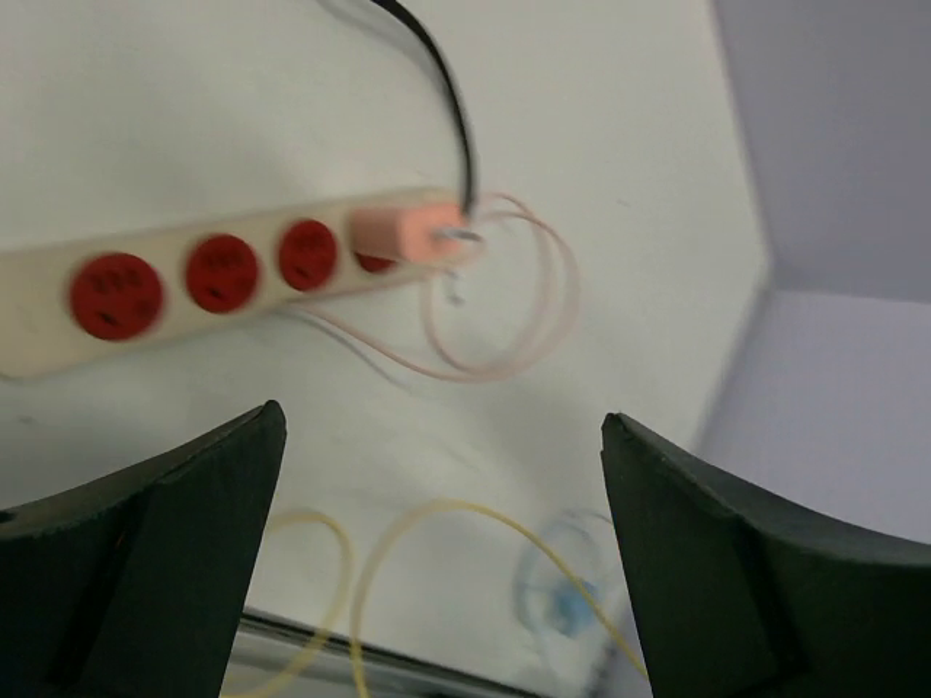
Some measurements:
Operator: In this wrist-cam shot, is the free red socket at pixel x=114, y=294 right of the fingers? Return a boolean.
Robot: false
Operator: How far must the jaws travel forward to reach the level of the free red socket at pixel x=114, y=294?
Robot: 83 millimetres
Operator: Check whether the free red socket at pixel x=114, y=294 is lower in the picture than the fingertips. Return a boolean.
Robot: false
